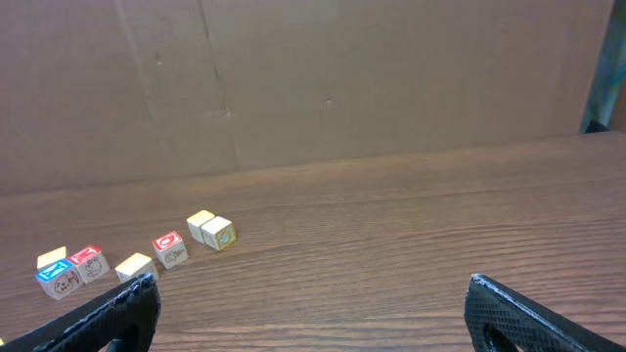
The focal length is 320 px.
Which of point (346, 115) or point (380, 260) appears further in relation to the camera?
point (346, 115)

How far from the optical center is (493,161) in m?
0.544

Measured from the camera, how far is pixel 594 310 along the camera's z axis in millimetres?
273

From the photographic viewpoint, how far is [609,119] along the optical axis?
595mm

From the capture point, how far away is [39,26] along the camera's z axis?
1.789 feet

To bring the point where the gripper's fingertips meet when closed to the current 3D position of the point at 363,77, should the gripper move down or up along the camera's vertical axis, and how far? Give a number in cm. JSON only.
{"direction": "up", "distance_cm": 20.9}

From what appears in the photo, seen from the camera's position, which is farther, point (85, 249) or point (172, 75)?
point (172, 75)

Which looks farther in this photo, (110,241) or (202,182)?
(202,182)

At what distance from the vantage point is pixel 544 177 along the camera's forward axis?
477 mm

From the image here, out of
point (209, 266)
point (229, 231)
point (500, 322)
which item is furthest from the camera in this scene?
point (229, 231)

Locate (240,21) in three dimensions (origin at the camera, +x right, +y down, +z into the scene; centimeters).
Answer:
(-11.9, -26.1, 53.5)

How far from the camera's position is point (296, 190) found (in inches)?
21.39

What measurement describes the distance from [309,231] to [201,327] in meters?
0.177

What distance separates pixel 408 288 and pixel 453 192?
0.694ft

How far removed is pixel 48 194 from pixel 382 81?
72.8cm

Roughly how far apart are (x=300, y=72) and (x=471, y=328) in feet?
1.750

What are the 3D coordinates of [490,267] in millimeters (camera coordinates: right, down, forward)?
(190, 98, 331)

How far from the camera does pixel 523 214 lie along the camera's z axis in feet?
1.325

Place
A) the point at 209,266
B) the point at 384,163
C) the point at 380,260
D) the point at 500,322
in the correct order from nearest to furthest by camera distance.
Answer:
the point at 500,322 < the point at 380,260 < the point at 209,266 < the point at 384,163

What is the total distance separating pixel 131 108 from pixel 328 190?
409 mm

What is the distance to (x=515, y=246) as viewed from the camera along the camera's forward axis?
35.3cm

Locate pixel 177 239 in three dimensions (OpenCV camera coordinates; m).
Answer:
(-0.169, 0.082, 0.403)

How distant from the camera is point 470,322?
9.2 cm

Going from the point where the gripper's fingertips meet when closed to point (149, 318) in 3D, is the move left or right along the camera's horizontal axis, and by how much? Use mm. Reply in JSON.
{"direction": "left", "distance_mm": 46}

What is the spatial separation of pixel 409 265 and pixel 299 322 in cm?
13.4

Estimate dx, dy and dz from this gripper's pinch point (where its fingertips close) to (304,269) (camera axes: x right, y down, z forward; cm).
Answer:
(-0.6, 7.4, 27.1)

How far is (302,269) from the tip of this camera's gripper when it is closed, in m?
0.282
